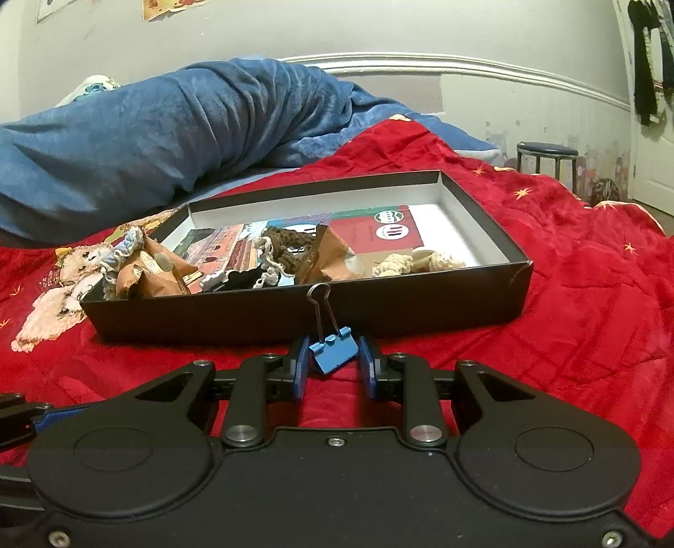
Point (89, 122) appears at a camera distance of 40.2 centimeters.
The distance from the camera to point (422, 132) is 59.2 centimeters.
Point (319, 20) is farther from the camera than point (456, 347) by 77.8 centimeters.
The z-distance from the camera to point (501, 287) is 16.0 centimeters.
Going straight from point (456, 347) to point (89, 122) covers 65.2 centimeters.
